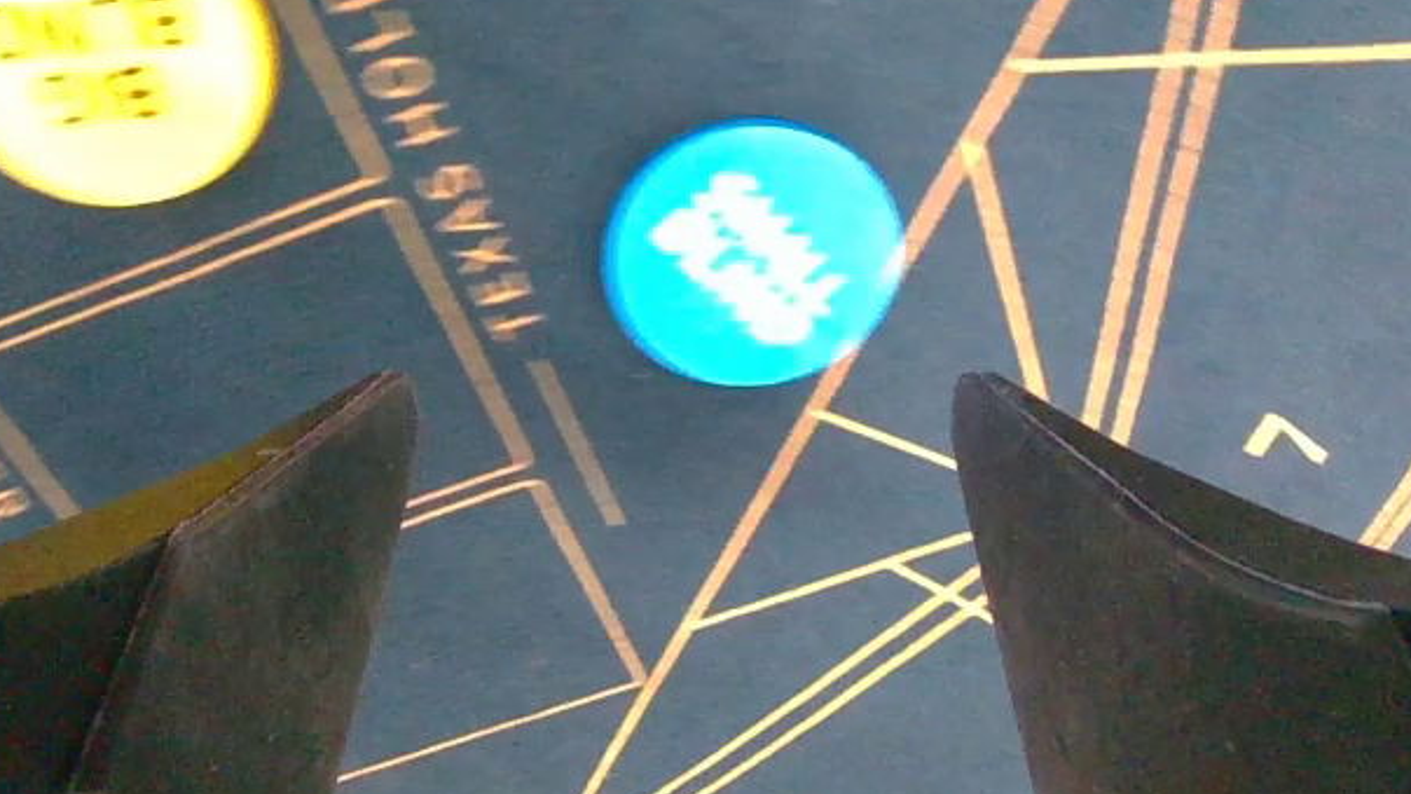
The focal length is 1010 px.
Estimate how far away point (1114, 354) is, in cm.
19.6
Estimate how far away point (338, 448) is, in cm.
11.6
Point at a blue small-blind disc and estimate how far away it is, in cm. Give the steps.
Position in the image: (752, 240)
Endpoints: (604, 252), (902, 252)
Apparent size = 902 - 604 = 298 px
Physical size: about 5.2 cm
Depth = focal length * physical size / apparent size = 1010 * 5.2 / 298 = 17.6 cm
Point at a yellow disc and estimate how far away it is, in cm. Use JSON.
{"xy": [90, 24], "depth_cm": 15.4}
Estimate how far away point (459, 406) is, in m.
0.191
